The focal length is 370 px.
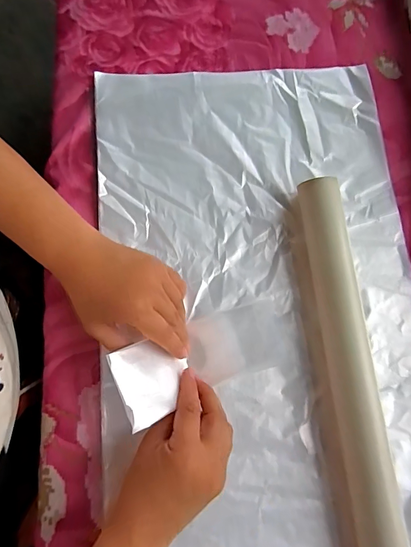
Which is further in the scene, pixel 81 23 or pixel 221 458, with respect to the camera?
pixel 81 23

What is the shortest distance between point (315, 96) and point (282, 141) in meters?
0.07

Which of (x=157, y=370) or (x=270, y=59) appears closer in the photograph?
(x=157, y=370)

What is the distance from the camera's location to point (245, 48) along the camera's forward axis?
1.350 feet

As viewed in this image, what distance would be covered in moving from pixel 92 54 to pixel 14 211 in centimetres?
23.2

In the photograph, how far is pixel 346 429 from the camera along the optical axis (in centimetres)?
35.1

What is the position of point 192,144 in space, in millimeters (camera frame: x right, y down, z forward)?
(-15, -142, 383)

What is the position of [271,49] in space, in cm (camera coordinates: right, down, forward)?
(7.7, -26.6, 41.4)

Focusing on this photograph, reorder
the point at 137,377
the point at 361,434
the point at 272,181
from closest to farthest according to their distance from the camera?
the point at 137,377 < the point at 361,434 < the point at 272,181

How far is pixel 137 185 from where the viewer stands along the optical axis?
1.226 feet

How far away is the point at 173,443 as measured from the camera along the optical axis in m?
0.29

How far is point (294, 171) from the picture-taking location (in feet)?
1.29

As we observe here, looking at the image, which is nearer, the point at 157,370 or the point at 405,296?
the point at 157,370

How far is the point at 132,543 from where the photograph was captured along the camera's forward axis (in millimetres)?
279

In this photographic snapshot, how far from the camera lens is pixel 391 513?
0.33m

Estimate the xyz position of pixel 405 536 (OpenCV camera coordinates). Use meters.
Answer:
(0.158, 0.207, 0.328)

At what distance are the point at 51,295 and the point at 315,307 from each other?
0.26m

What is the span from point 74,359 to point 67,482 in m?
0.10

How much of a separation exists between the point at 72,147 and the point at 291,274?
0.27 m

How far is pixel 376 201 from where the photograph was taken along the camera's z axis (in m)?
0.39

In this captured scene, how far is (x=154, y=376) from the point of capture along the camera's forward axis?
317 millimetres

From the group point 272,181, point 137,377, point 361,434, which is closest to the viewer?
point 137,377

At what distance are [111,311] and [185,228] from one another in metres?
0.12
